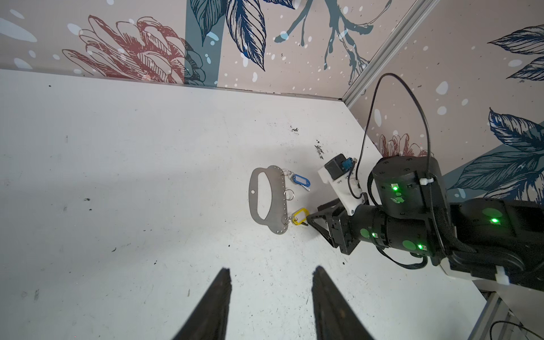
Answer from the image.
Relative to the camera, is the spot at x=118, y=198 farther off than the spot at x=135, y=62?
No.

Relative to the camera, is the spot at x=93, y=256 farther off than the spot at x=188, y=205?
No.

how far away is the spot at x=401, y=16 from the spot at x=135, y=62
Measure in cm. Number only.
78.1

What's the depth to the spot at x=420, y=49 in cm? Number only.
61.1

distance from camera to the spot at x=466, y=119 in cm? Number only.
53.3

